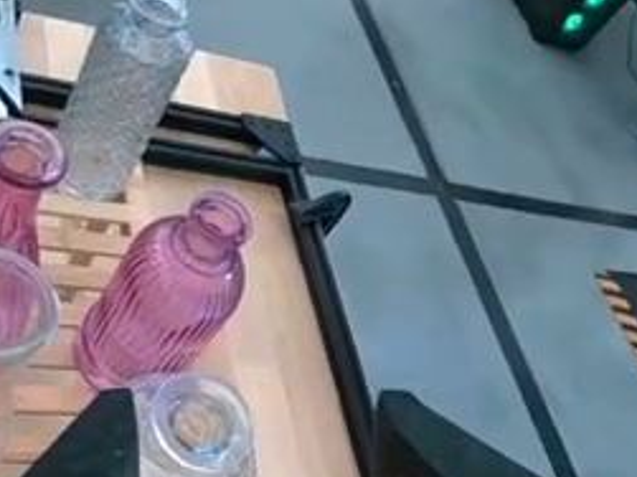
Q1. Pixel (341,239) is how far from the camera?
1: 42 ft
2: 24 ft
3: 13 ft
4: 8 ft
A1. 4

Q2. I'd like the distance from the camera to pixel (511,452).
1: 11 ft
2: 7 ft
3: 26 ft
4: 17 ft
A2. 2

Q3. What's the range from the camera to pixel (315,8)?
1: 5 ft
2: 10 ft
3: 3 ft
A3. 2

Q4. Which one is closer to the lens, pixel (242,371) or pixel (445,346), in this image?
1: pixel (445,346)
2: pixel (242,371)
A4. 2

